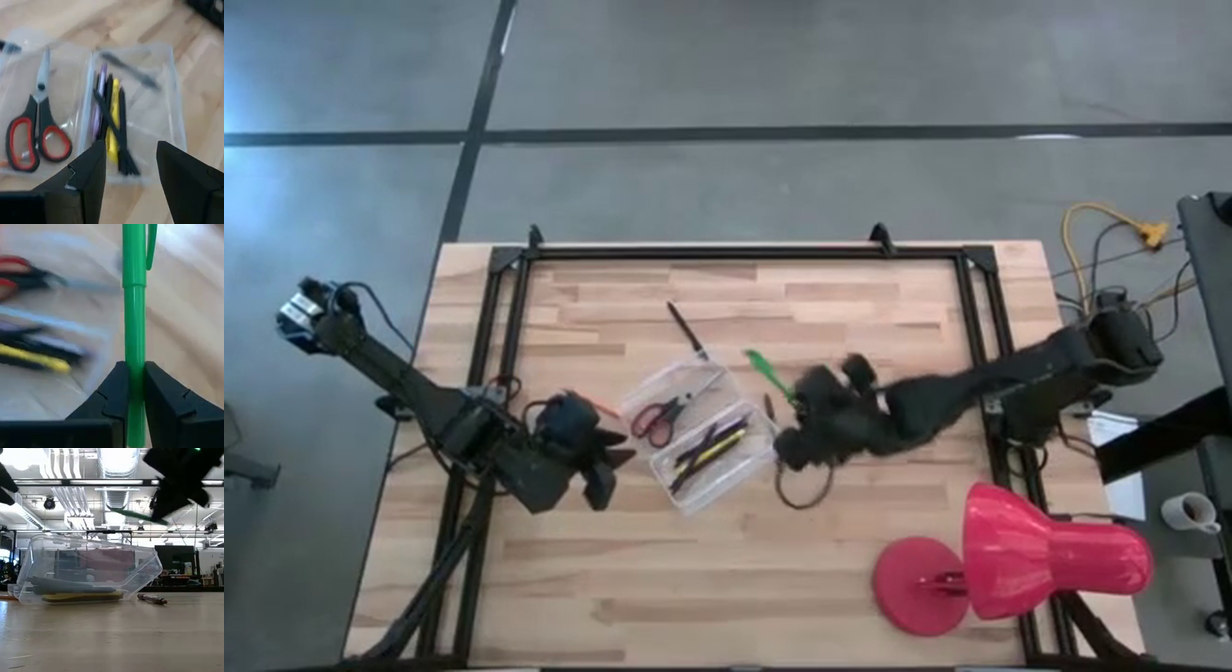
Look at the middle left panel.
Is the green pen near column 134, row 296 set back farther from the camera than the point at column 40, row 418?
No
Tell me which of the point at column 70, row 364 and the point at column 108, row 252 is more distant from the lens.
The point at column 108, row 252
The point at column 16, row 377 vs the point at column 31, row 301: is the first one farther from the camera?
No
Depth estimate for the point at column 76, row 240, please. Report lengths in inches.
13.9 inches
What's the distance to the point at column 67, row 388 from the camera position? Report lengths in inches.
9.9 inches
